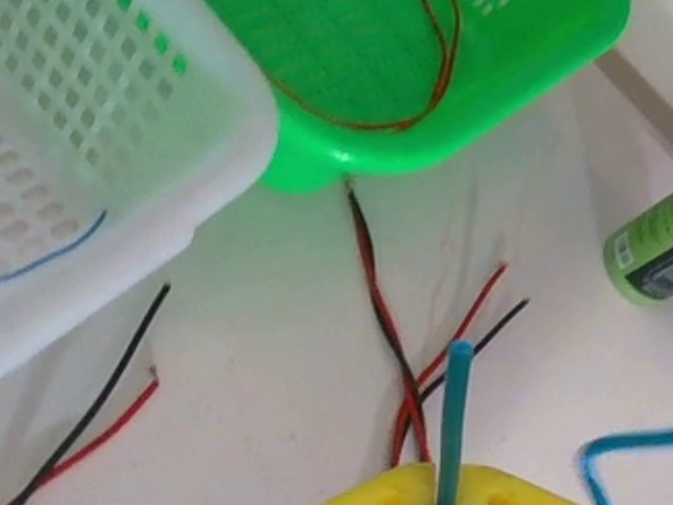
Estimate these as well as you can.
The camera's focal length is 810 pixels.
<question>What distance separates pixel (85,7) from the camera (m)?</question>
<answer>0.311 m</answer>
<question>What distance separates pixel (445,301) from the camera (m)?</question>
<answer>0.410 m</answer>
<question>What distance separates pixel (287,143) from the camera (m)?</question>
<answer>0.303 m</answer>
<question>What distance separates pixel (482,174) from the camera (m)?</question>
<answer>0.457 m</answer>
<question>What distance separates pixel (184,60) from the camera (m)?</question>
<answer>0.294 m</answer>
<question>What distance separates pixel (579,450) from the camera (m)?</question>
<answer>0.404 m</answer>
